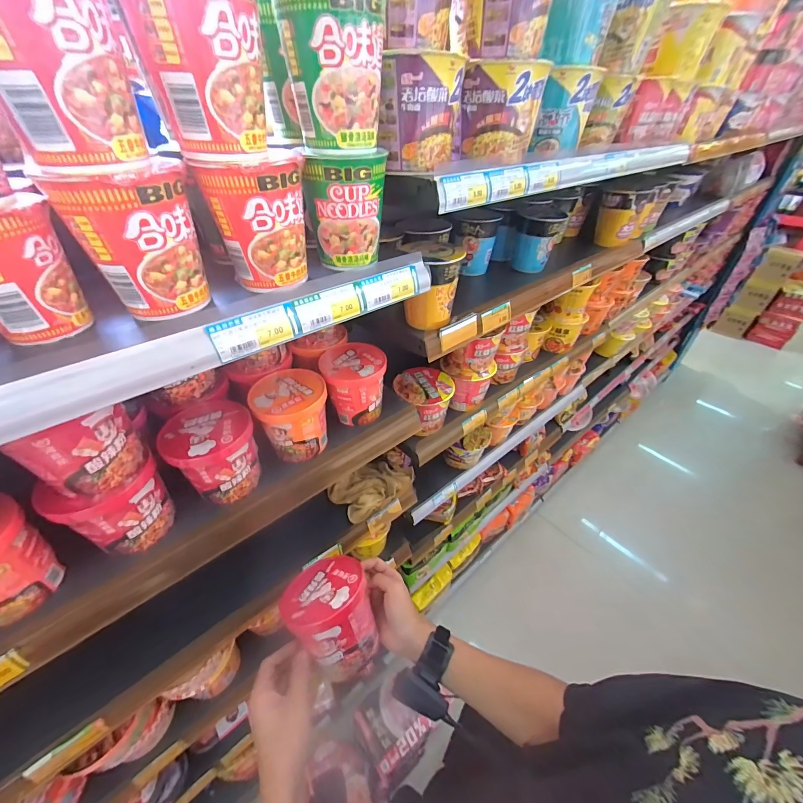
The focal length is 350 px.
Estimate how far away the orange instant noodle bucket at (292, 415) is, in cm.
56.6
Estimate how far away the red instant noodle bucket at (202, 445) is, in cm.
50.7
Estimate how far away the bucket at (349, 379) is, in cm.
63.2
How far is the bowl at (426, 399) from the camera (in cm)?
78.8
